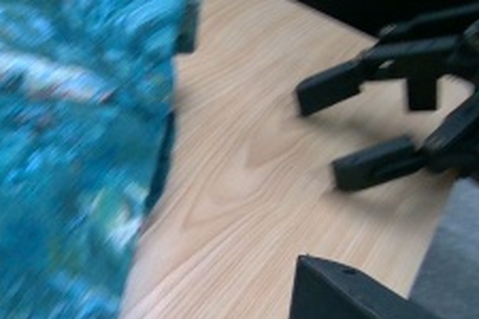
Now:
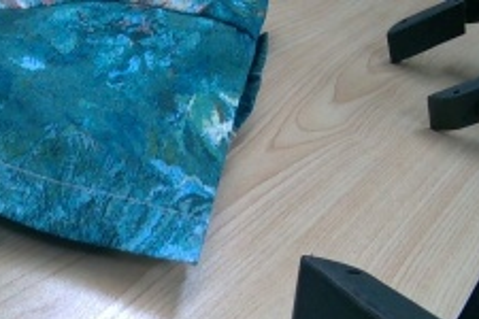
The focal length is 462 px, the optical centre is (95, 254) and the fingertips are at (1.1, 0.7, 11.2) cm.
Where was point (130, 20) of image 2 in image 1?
[31, 111]
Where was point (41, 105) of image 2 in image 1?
out of view
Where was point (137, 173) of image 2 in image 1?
[37, 292]
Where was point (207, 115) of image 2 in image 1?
[112, 216]
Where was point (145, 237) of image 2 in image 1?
out of view
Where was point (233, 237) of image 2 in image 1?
out of view
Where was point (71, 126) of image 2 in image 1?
out of view
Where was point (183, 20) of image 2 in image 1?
[87, 109]
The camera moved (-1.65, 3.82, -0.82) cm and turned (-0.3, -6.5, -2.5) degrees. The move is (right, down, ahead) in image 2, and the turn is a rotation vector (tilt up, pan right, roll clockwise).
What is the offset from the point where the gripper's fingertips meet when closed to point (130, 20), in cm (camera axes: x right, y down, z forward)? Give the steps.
In image 1: (31, 111)
Lens distortion: small
Corrected for the turn = (31, 111) rotated by (0.3, 6.5, 2.5) degrees = (90, 108)
Shift in y = 108 − 20 = 88 px
Pixels from centre = 108 − 254 = -146 px
Depth = (focal length × move down − pixels from centre × move ahead) / shift = (462 × 3.82 − (-146) × (-0.82)) / 88 = (1764.84 − 119.72) / 88 = 1645.12 / 88 = 18.7 cm
Right of the camera = (x − centre x) × depth / focal length = (130 − 95) × 18.7 / 462 = 1.4 cm
Down from the camera = (y − centre y) × depth / focal length = (20 − 254) × 18.7 / 462 = -9.5 cm
Offset = (right, down, depth) − fingertips = (1.4, -9.5, 18.7) − (1.1, 0.7, 11.2) = (0.3, -10.2, 7.5) cm
Would closing now pinch that exact spot? no
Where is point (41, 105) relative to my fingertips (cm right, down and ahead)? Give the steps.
In image 1: out of view, so can't triangulate
Estimated depth ≈ 16.2 cm
Right of the camera = (x − centre x) × depth / focal length = (41 − 95) × 16.2 / 462 = -1.9 cm
Down from the camera = (y − centre y) × depth / focal length = (105 − 254) × 16.2 / 462 = -5.2 cm
Offset = (right, down, depth) − fingertips = (-1.9, -5.2, 16.2) − (1.1, 0.7, 11.2) = (-3.0, -5.9, 5.0) cm
Would closing now pinch that exact spot? no
